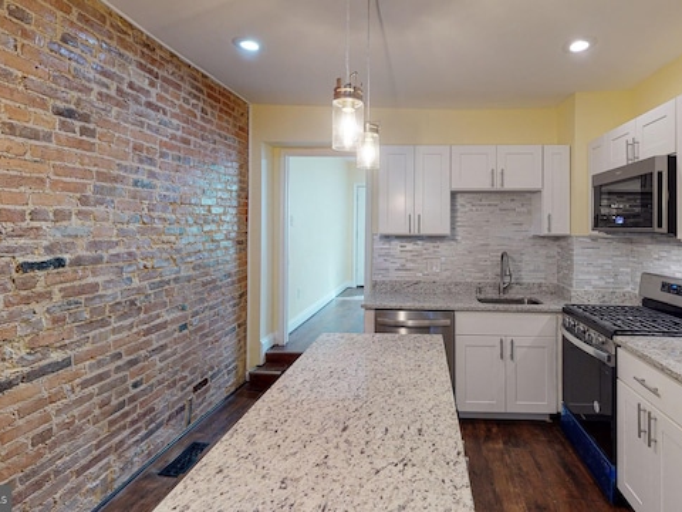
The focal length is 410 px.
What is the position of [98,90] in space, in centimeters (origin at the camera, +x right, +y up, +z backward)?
(-119, 82, -218)

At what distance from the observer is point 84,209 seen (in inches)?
82.2

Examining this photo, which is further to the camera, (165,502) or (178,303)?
(178,303)

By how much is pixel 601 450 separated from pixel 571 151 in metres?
2.19

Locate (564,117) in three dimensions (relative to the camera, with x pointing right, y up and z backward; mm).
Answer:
(1886, 1164, -3272)

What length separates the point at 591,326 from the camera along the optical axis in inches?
89.9

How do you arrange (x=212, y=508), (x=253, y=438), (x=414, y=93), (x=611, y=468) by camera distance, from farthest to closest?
(x=414, y=93)
(x=611, y=468)
(x=253, y=438)
(x=212, y=508)

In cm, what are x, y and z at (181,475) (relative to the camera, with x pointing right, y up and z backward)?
(-91, -127, -249)

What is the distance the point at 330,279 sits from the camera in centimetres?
727

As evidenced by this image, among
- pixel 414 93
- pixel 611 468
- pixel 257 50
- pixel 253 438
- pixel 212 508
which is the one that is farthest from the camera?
pixel 414 93

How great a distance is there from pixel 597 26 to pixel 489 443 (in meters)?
2.66

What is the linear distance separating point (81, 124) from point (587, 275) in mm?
3391

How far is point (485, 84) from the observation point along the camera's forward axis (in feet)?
9.79

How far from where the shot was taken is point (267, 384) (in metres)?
3.86

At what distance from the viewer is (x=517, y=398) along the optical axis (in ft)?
9.82

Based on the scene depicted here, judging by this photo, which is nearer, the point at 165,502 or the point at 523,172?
the point at 165,502

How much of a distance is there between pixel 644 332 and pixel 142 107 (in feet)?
9.92

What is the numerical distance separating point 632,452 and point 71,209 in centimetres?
290

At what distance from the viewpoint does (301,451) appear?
1.05m

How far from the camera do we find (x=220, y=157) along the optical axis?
132 inches

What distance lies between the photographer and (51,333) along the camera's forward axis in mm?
1923

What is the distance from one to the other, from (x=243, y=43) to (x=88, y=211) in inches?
51.8
